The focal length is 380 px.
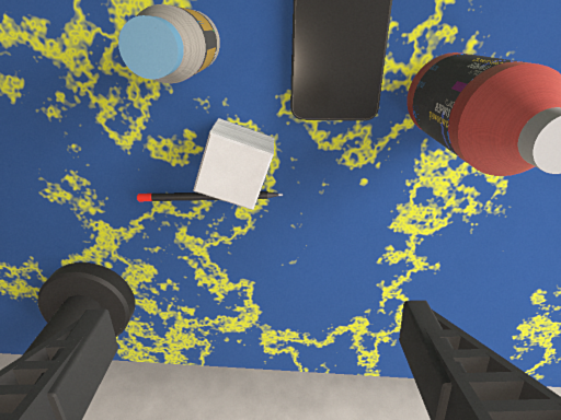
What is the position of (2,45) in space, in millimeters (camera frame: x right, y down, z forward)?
(-213, -126, 292)

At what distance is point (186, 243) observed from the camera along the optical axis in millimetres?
369

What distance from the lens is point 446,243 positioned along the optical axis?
14.58 inches

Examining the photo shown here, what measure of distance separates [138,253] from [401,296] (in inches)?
10.67

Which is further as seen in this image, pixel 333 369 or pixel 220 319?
pixel 333 369

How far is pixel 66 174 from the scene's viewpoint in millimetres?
338

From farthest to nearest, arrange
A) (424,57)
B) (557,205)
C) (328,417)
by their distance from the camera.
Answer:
1. (328,417)
2. (557,205)
3. (424,57)

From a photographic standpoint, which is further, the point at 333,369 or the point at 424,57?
the point at 333,369

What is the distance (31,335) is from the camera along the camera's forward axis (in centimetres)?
41.9

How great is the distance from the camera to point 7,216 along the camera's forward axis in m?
0.356

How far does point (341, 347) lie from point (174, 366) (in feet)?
1.448

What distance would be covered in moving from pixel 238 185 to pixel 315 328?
20.7cm

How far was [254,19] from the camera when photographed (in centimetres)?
28.5

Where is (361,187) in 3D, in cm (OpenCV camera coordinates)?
(7.3, -2.0, 34.5)

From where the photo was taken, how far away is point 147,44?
194 millimetres

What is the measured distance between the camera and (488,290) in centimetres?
39.5

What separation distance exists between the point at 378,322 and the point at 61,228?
0.334 metres
